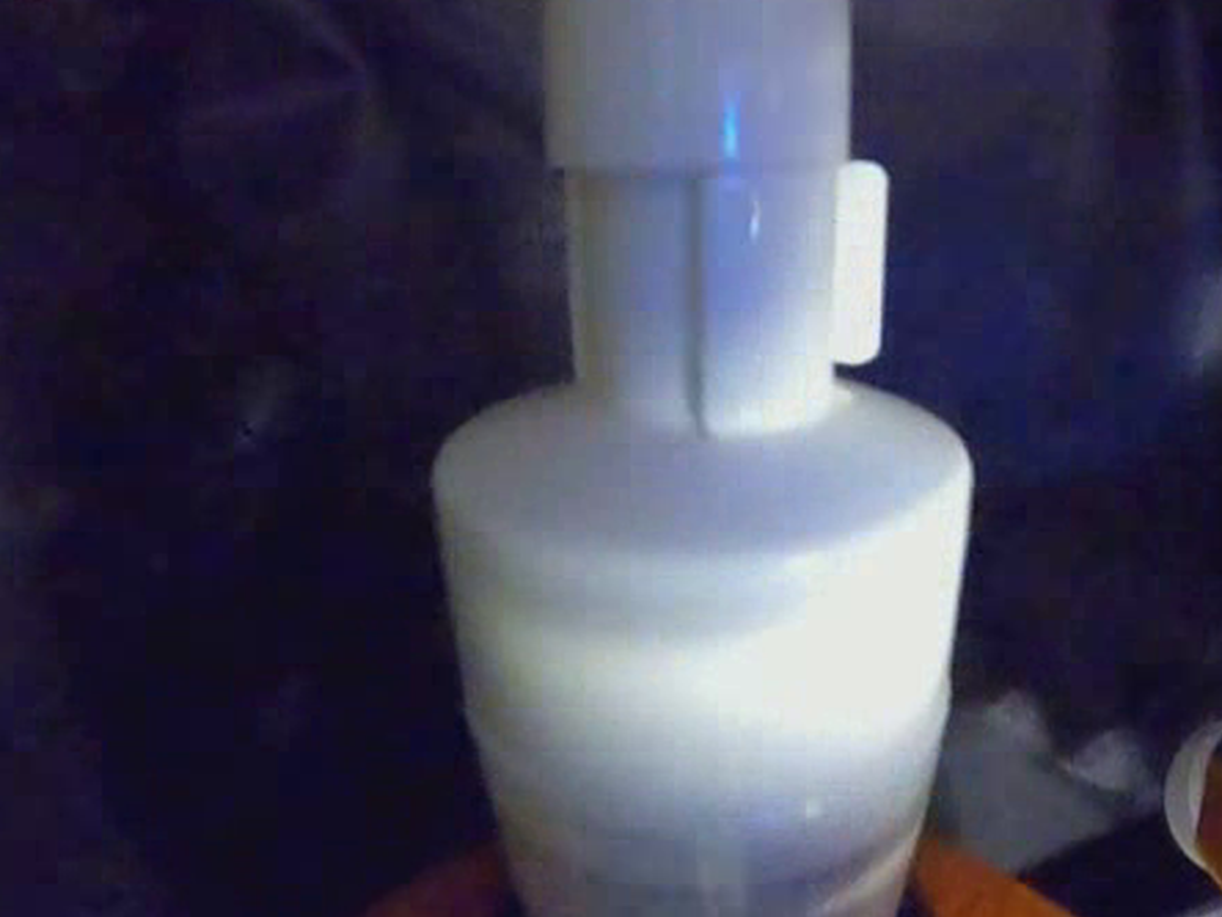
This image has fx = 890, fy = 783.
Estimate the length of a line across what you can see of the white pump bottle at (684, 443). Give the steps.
Physical size ≈ 4.4 cm
Edge pixels: (454, 434), (966, 455)
Size in pixels = √((966 − 454)² + (455 − 434)²) = 512 px
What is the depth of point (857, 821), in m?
0.078
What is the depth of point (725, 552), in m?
0.066
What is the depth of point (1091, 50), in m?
0.156
